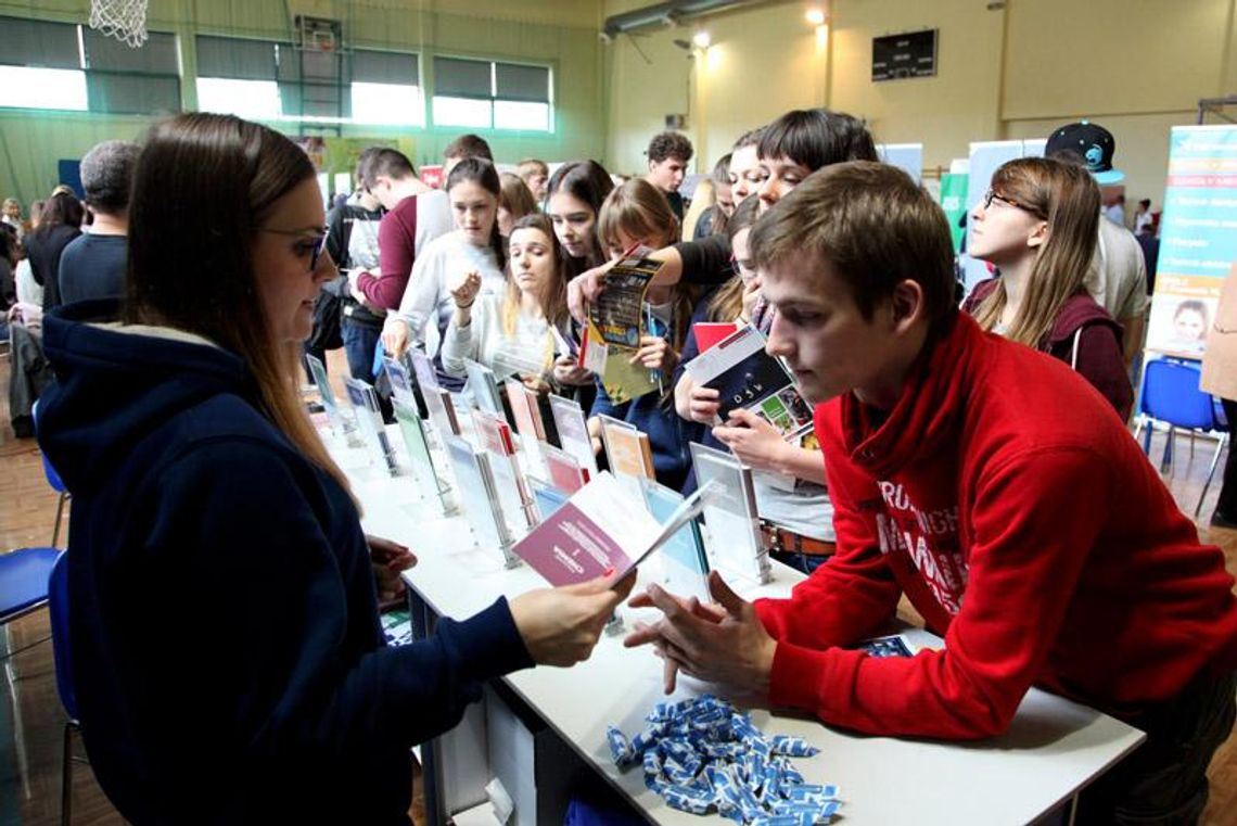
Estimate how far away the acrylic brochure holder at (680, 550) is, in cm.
145.8
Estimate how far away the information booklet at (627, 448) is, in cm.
177.1
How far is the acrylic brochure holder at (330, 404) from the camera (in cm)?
265.6
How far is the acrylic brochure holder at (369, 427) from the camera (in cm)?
237.7
